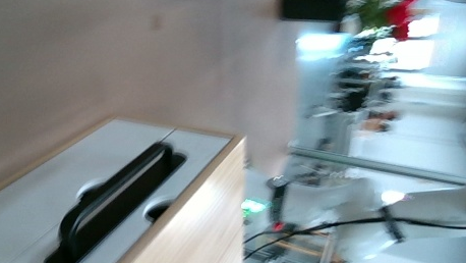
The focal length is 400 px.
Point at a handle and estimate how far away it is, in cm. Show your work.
Location: (115, 207)
Edge pixels: (92, 186), (123, 220)
Size in the image = √((123 − 92)² + (220 − 186)²) = 46 px
True size ≈ 4.3 cm
Depth = focal length × true size ÷ size in the image = 400 × 4.3 ÷ 46 = 37.4 cm
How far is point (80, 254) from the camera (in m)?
0.318
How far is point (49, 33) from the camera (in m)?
0.455
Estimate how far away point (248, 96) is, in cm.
113.5
